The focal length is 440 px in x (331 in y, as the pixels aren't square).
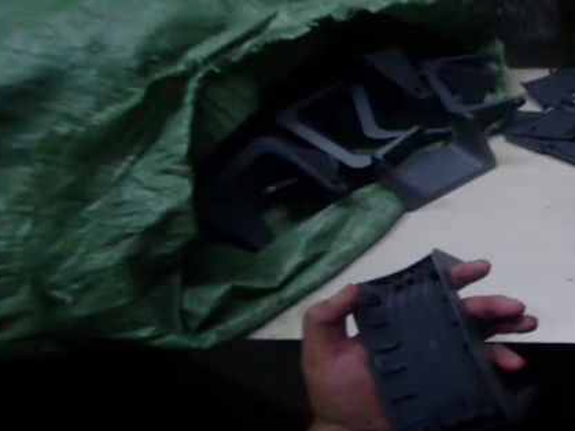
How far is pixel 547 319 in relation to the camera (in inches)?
14.12

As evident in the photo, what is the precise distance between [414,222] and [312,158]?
148 millimetres

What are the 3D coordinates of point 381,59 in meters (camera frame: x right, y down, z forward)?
(0.095, -0.253, 0.562)

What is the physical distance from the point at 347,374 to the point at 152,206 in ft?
0.83

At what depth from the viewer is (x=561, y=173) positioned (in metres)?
0.47

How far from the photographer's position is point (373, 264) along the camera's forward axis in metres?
0.49

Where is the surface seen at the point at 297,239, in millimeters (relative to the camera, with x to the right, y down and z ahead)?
(7, 33, 525)

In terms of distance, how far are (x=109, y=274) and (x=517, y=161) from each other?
15.98 inches

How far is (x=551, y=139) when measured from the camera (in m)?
0.51

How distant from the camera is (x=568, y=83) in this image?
1.909 ft

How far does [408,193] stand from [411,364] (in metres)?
0.31

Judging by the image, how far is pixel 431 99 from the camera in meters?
0.60

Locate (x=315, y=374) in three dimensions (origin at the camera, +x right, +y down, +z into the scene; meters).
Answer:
(0.014, 0.126, 0.296)

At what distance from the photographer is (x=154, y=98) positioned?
510 millimetres

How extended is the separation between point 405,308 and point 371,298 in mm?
26

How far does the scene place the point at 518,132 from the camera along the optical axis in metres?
0.55

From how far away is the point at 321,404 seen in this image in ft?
0.96
